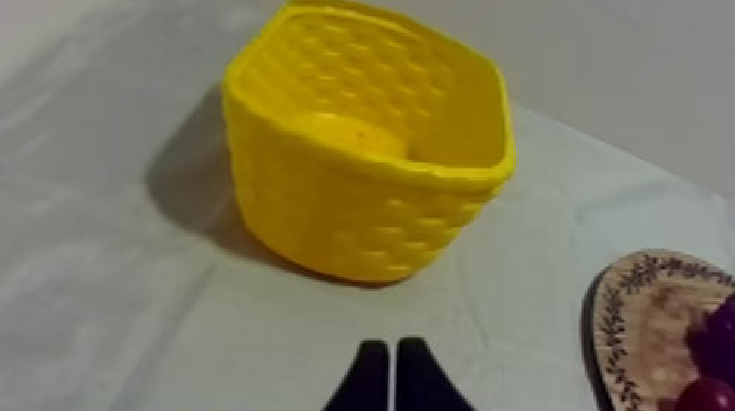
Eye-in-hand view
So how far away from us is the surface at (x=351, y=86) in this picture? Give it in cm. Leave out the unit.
52.4
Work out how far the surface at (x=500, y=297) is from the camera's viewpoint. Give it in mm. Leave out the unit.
420
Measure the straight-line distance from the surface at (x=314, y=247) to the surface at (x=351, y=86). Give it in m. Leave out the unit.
0.209
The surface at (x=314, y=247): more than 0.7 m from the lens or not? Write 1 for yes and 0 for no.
0
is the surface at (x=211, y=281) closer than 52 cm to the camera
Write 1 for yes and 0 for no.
1
